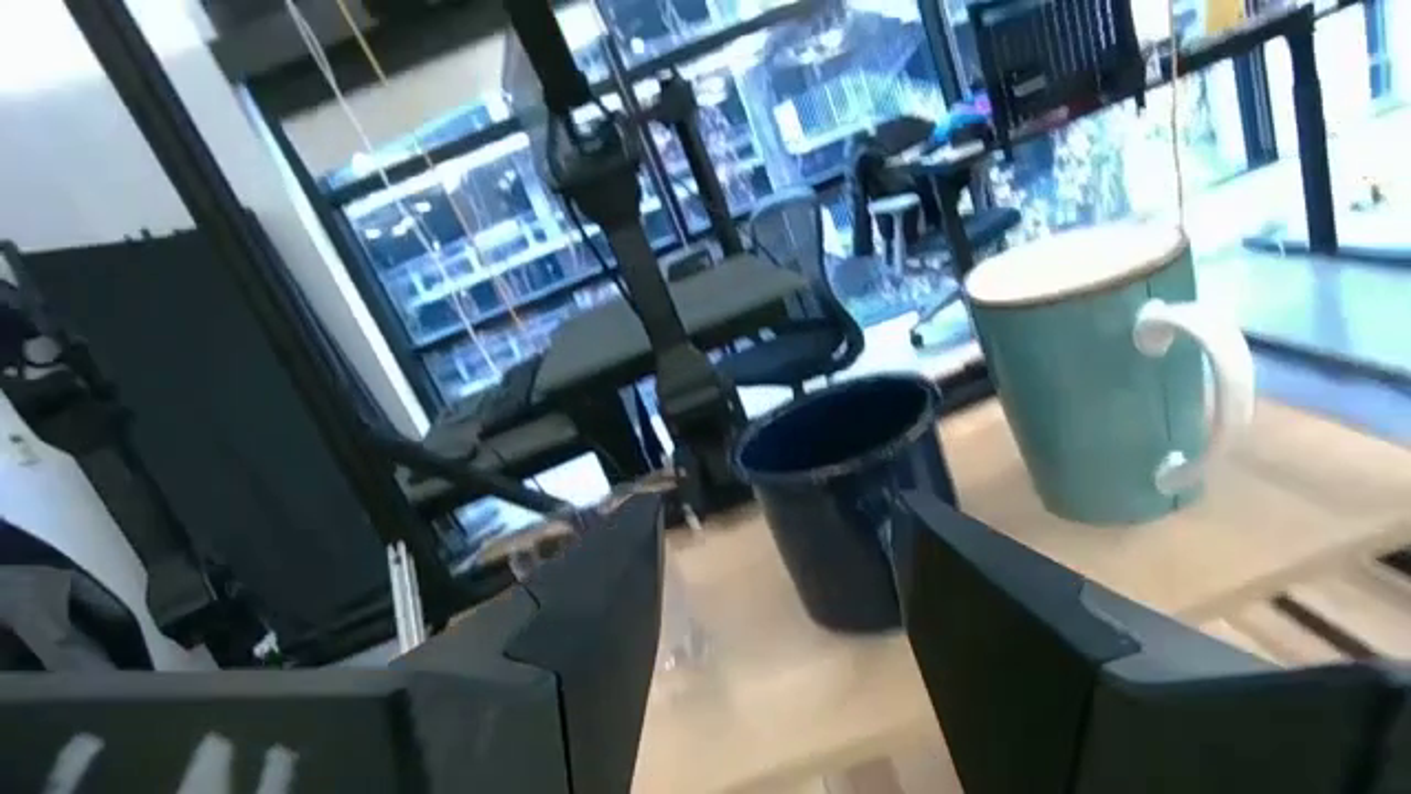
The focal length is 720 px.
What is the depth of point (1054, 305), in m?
0.293
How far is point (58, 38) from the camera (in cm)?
279.0
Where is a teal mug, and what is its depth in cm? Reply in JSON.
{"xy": [1099, 331], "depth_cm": 29.0}
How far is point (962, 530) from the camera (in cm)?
8.8
